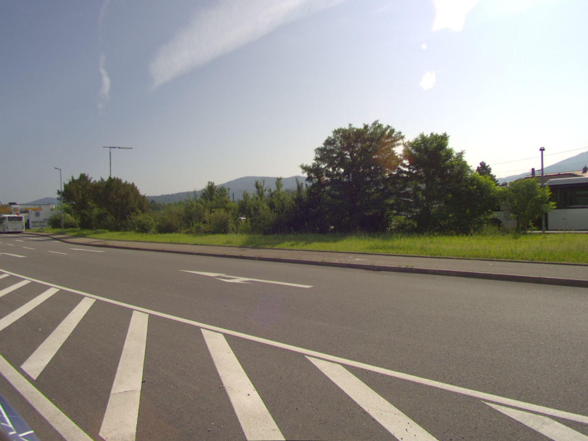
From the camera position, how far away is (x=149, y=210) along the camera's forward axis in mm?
39316

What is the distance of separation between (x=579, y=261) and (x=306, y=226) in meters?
16.7

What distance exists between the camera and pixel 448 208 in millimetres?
20768

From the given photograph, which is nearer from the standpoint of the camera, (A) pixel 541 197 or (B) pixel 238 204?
(A) pixel 541 197

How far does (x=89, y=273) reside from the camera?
11.4 metres

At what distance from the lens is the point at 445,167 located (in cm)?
2038

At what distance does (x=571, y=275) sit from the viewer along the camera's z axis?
336 inches

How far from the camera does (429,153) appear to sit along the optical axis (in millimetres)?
20801

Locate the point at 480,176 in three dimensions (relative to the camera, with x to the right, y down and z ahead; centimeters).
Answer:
(1069, -247, 2121)

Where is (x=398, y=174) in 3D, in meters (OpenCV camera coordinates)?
(5.94, -2.57, 20.90)

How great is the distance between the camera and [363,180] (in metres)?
21.2

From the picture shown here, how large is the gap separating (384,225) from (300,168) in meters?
6.49

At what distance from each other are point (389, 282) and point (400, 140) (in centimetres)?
1512

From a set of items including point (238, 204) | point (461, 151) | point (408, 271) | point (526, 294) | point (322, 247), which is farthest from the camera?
point (238, 204)

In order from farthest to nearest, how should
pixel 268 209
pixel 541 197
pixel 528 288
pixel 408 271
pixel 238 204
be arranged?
pixel 238 204
pixel 268 209
pixel 541 197
pixel 408 271
pixel 528 288

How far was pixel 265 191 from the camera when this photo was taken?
27.8 metres

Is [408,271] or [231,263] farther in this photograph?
[231,263]

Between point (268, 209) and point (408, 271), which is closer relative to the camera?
point (408, 271)

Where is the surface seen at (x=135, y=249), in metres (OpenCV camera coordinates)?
(-9.22, 1.62, 21.07)

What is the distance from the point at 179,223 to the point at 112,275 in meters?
19.9

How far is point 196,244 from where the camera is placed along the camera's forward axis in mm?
20195

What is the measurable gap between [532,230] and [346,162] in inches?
421

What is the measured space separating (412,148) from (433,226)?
181 inches
